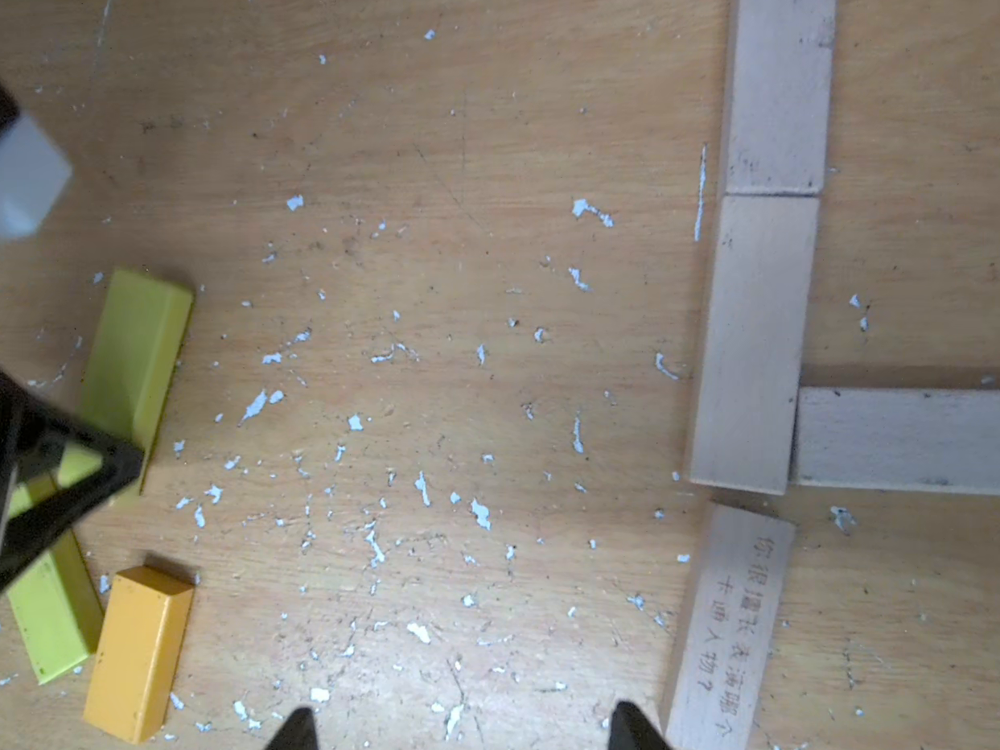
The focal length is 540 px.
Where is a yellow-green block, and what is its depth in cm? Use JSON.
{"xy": [144, 319], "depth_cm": 22.3}
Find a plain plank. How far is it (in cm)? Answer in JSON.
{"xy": [905, 439], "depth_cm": 16.2}
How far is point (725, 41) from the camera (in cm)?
19.1
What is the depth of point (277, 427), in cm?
22.6
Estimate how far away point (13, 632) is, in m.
0.254
